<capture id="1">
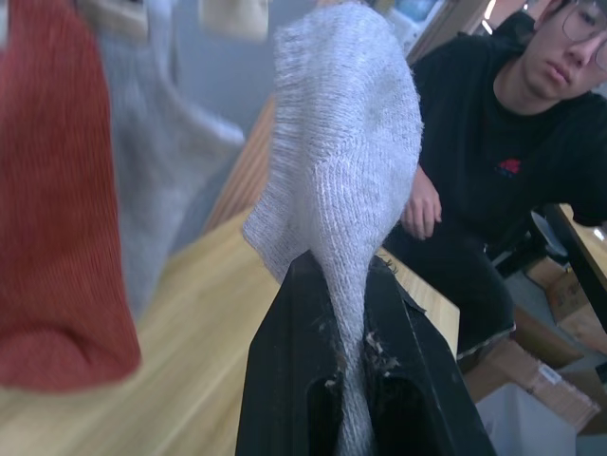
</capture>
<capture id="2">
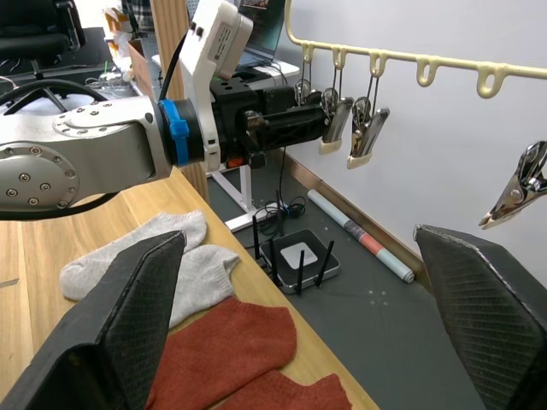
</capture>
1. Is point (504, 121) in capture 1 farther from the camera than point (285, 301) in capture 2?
yes
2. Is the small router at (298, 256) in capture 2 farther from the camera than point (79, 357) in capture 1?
yes
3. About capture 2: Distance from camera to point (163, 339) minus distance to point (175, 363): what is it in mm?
-219 mm
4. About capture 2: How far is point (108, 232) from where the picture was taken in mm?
462 mm
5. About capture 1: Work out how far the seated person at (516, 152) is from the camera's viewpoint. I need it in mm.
820 mm
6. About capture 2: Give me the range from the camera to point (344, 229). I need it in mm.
1344 mm
